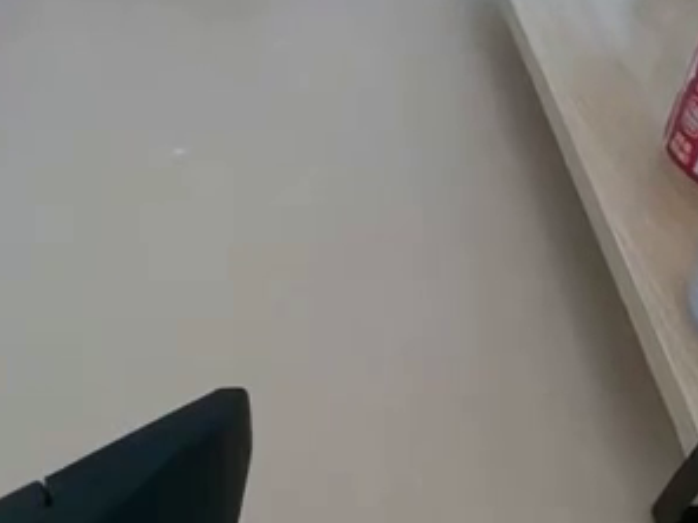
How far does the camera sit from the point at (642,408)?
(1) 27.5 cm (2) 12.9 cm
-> 1
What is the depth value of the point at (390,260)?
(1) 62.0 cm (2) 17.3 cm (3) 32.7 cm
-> 3
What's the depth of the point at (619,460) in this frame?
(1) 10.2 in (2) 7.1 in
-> 1
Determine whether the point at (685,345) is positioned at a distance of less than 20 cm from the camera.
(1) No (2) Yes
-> 1
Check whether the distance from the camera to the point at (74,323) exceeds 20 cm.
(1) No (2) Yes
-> 2
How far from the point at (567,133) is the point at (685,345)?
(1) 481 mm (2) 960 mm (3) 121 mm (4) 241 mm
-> 3
